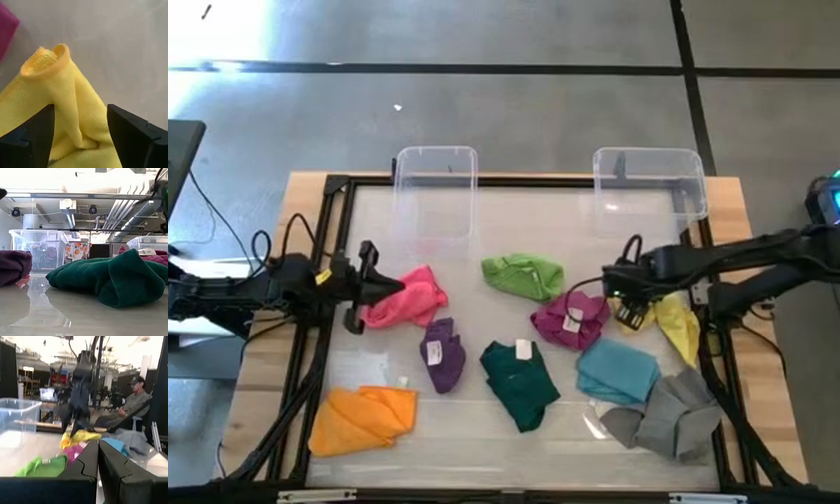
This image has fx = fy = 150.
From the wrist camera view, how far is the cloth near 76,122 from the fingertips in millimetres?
15 mm
